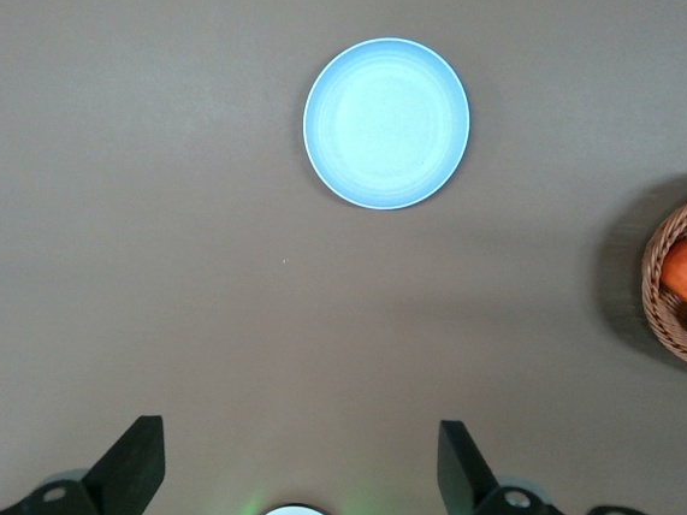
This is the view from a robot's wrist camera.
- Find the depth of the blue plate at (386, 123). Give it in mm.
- The depth is 581 mm.
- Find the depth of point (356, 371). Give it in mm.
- The depth is 662 mm.
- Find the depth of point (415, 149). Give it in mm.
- The depth is 586 mm.
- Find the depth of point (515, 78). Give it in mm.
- The depth is 573 mm.
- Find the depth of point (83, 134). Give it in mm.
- The depth is 602 mm.
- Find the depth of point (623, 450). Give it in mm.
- The depth is 676 mm.
